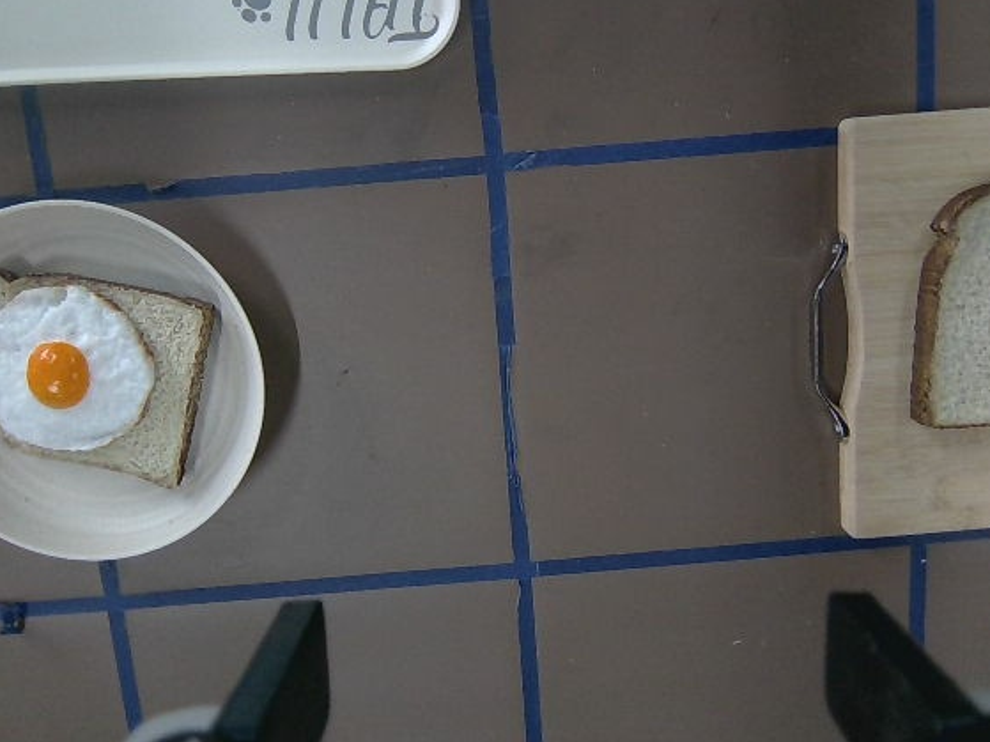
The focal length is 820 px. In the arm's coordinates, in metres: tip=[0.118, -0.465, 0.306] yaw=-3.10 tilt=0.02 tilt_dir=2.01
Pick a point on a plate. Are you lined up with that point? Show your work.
Plate: at (55, 509)
Going straight down, the gripper lands at: (528, 359)
Gap right in the image ≈ -0.272 m
Gap up in the image ≈ -0.080 m
Image right, in the arm's axes = (cos(yaw), sin(yaw)) = (cos(-3.10), sin(-3.10)) = (-0.999, -0.042)
Image up, in the arm's axes = (-sin(yaw), cos(yaw)) = (0.042, -0.999)
Move = gap right * image right + gap up * image up = -0.272 * (-0.999, -0.042) + (-0.080) * (0.042, -0.999) = (0.268, 0.091) m
Goal = tip + move = (0.118, -0.465) + (0.268, 0.091) = (0.386, -0.374) m
Distance to move = sqrt(0.268^2 + 0.091^2) = 0.283 m
Lined up (within 0.02 m)? 0.283 >= 0.02, so no
